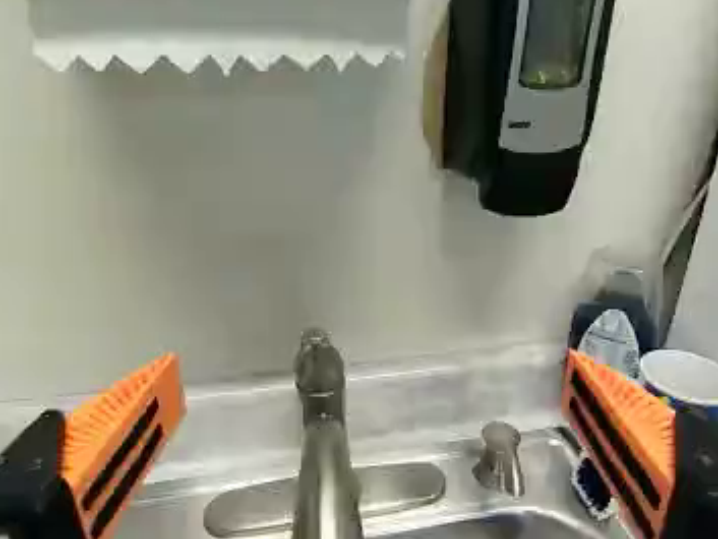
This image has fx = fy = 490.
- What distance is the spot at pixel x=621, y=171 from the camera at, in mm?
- Approx. 540 mm
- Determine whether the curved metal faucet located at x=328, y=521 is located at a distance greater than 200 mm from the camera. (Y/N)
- Y
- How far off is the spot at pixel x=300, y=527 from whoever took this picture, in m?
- Approx. 0.296 m
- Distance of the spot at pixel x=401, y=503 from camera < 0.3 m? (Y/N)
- N
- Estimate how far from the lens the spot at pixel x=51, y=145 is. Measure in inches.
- Approx. 17.4 in
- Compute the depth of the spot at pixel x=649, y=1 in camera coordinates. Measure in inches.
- Approx. 18.1 in
